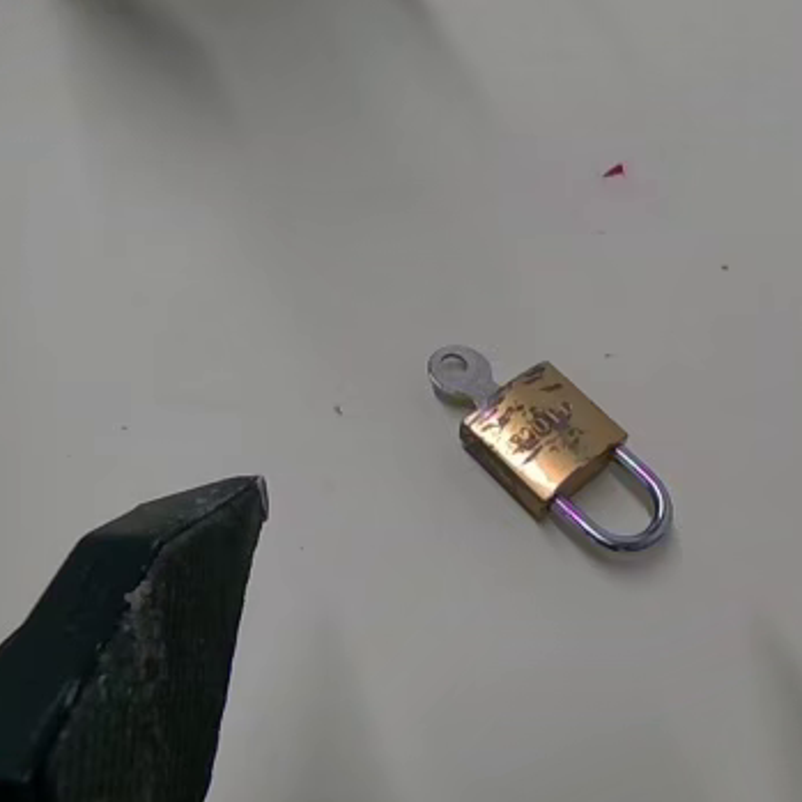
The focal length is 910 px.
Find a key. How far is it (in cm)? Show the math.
Pixel: (456, 371)
Opposite edges: (434, 389), (487, 363)
Span in pixels = sqrt((487 - 434)^2 + (389 - 363)^2) = 59 px
Actual span: about 1.2 cm
Depth = focal length * actual span / span in pixels = 910 * 1.2 / 59 = 18.5 cm
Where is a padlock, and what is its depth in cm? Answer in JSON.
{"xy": [545, 433], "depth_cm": 17.4}
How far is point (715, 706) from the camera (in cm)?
15.6
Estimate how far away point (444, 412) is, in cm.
18.1
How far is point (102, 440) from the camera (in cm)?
16.8
